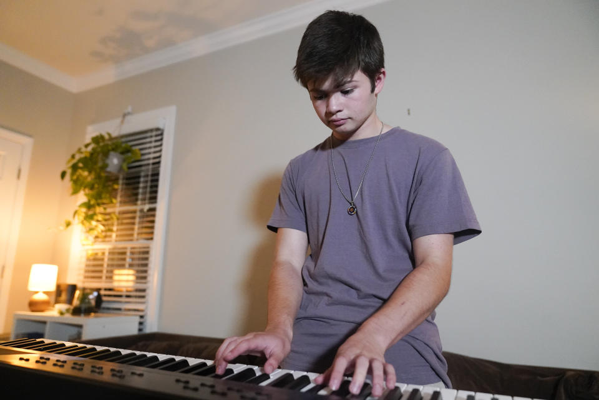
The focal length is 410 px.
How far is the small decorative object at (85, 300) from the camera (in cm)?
289.1
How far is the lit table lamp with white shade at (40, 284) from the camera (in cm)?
311.3
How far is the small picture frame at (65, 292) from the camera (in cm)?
325.4
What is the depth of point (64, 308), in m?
3.00
